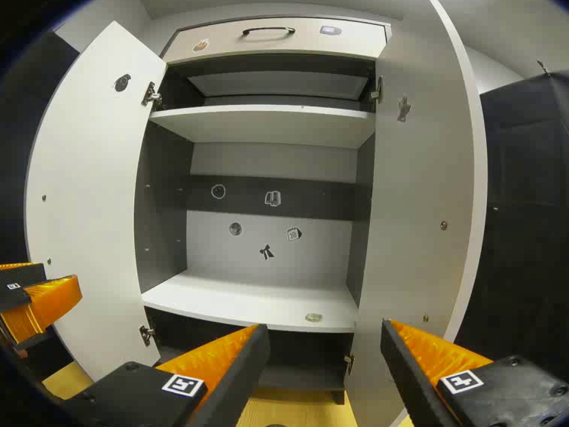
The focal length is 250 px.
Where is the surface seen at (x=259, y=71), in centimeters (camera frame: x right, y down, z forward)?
(-7.4, -38.6, 48.8)

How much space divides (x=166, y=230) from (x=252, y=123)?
388 mm

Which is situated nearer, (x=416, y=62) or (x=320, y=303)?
(x=416, y=62)

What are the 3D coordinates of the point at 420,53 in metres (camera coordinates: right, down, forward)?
(0.149, -0.220, 0.191)

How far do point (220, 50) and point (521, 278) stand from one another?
1219 millimetres

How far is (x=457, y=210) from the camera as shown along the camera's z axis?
0.503 ft

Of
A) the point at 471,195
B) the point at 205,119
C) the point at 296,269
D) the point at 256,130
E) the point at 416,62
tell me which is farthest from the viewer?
the point at 296,269

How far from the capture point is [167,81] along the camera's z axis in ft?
1.412

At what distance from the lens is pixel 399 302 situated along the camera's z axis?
0.237 m

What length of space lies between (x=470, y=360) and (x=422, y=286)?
5.34 inches

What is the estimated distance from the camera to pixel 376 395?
22.9cm

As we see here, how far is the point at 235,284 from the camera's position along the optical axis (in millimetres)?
645

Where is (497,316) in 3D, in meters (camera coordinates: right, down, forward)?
(0.850, 0.487, 0.611)

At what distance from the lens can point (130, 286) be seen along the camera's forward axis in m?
0.408

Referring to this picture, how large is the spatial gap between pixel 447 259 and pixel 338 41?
0.493m

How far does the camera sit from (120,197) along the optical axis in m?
0.374

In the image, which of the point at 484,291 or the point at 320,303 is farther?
the point at 484,291

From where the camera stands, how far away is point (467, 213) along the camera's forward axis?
13.9cm

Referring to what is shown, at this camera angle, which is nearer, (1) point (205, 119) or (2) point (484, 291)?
(1) point (205, 119)

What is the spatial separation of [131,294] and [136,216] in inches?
7.30

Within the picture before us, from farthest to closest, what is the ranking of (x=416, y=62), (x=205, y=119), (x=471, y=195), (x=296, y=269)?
(x=296, y=269), (x=205, y=119), (x=416, y=62), (x=471, y=195)

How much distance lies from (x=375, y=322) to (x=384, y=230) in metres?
0.158

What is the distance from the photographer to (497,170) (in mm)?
730
